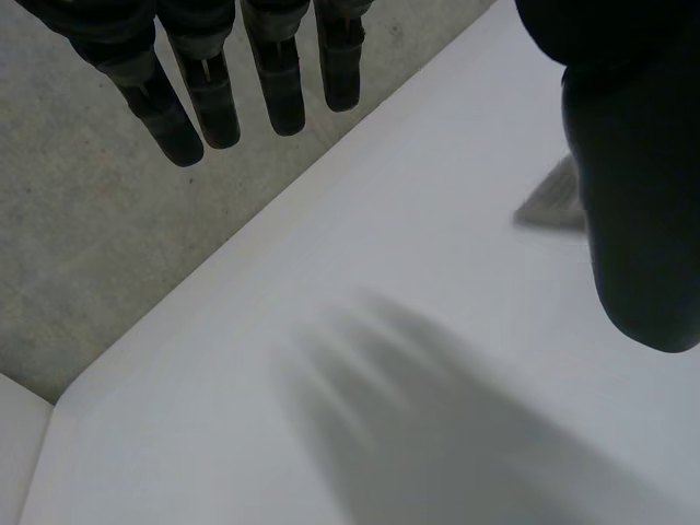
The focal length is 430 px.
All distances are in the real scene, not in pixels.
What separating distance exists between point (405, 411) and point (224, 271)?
391 millimetres

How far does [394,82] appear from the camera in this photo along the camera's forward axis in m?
0.739

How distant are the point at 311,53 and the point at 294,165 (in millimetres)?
174

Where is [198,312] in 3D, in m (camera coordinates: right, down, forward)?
(-0.179, 0.054, 0.503)

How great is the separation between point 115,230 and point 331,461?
1.677 ft

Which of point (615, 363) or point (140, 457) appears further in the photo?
point (140, 457)

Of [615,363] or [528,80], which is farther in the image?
[528,80]

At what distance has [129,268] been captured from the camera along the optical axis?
61.4 centimetres

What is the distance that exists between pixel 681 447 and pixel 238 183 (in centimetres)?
61.6

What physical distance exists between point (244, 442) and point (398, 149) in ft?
1.202

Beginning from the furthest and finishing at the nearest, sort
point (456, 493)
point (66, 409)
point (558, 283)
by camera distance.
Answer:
point (66, 409), point (558, 283), point (456, 493)

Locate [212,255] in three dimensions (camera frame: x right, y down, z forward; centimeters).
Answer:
(-21.0, -1.6, 65.2)

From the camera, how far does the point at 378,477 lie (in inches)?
7.98

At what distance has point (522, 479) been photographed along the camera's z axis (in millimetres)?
165

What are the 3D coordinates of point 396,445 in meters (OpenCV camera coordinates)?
(0.022, 0.088, 0.209)

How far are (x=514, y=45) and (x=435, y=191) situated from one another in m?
0.322

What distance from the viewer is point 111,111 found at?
56.0 centimetres

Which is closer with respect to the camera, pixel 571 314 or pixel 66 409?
pixel 571 314

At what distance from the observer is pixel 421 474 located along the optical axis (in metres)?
0.191

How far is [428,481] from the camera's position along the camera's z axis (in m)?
0.187

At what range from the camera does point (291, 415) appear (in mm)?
270

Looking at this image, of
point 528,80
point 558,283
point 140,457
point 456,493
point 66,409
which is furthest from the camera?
point 66,409

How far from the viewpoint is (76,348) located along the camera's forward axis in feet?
1.991
